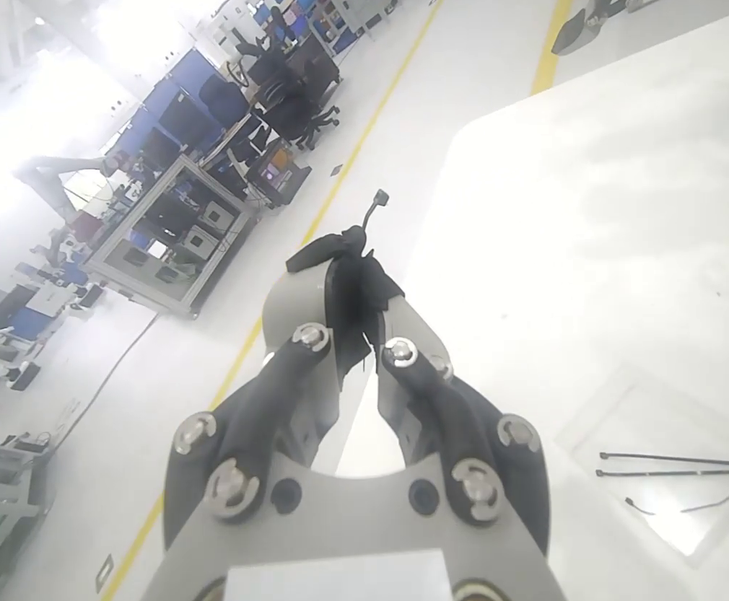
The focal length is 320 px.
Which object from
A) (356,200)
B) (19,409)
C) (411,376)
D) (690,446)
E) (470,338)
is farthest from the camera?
(19,409)

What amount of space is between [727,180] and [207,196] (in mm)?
3426

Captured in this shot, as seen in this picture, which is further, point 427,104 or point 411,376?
point 427,104

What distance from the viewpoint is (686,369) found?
290 millimetres

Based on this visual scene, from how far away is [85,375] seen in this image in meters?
4.31

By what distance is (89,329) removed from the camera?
611.0 cm

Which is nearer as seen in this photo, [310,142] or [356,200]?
[356,200]

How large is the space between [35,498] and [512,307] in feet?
13.98

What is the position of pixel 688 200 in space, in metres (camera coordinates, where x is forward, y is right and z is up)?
(0.348, 0.354, 0.111)

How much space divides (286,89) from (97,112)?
15.392ft

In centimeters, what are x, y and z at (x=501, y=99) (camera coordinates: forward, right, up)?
(176.9, 80.0, 118.1)

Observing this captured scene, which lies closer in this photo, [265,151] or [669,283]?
[669,283]

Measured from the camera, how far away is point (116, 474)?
2350 millimetres

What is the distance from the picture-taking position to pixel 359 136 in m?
2.81

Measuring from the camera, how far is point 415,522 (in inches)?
2.60

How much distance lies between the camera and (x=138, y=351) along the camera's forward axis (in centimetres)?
348.6

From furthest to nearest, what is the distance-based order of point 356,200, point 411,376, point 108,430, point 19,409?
point 19,409, point 108,430, point 356,200, point 411,376

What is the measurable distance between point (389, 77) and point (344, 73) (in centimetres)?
173.4

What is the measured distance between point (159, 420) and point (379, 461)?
2505 mm

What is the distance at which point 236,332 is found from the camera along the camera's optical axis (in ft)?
7.64

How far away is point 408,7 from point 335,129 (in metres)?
2.58

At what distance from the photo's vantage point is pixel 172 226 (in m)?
2.94

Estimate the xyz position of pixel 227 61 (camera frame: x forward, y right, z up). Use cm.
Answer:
(361.2, -167.4, 293.5)
